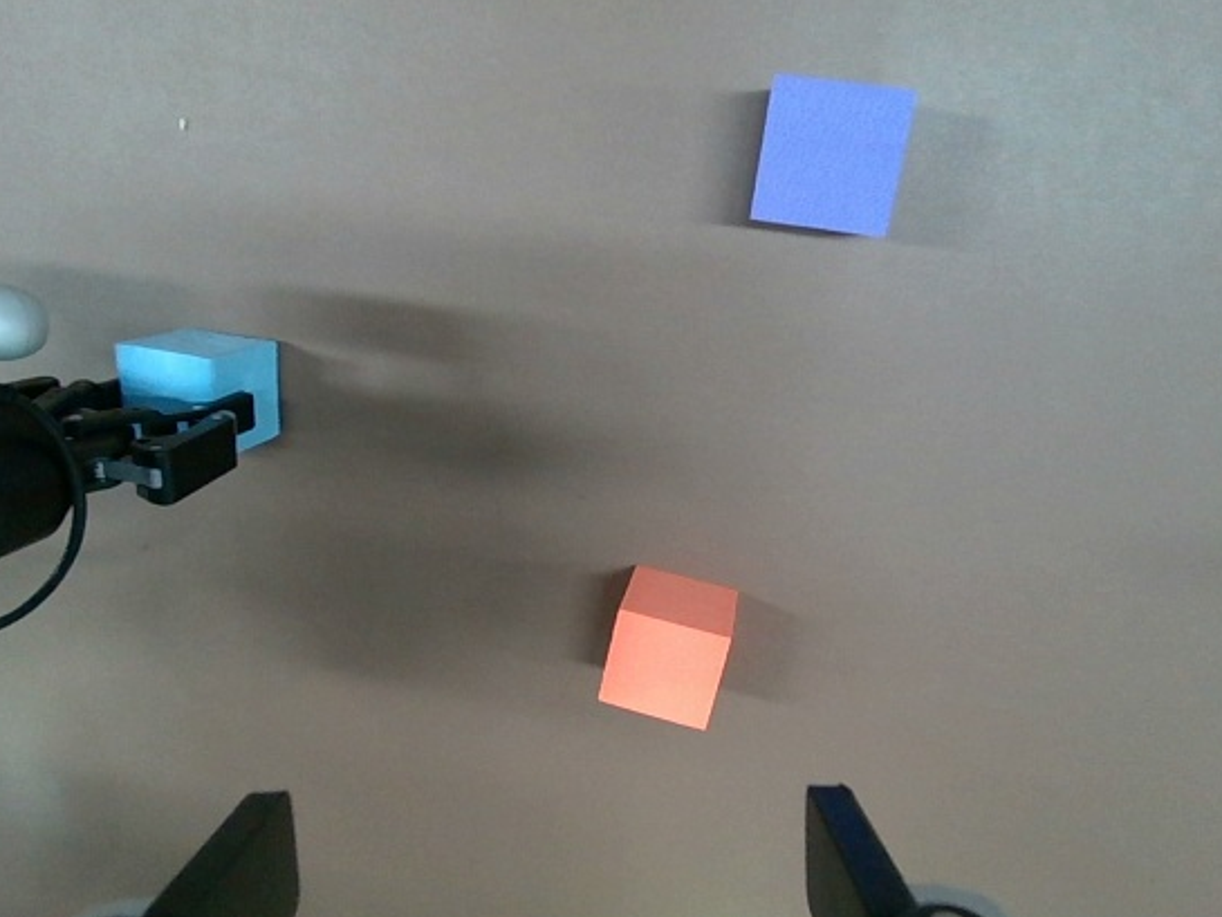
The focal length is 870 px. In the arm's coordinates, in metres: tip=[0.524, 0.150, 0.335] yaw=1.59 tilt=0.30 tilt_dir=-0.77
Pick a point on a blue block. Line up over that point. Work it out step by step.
Blue block: at (202, 386)
Spot straight below the gripper: (715, 403)
Error right in the picture ~ -0.267 m
Error up in the picture ~ 0.014 m
Picture right, in the arm's axes = (cos(yaw), sin(yaw)) = (cos(1.59), sin(1.59)) = (-0.019, 1.000)
Picture up, in the arm's axes = (-sin(yaw), cos(yaw)) = (-1.000, -0.019)
Move = error right * picture right + error up * picture up = -0.267 * (-0.019, 1.000) + 0.014 * (-1.000, -0.019) = (-0.009, -0.267) m
New position = tip + move = (0.524, 0.150) + (-0.009, -0.267) = (0.515, -0.117) m
Length of the move = sqrt((-0.009)**2 + (-0.267)**2) = 0.267 m
Lined up before moving (within 0.02 m)? 0.267 >= 0.02, so no
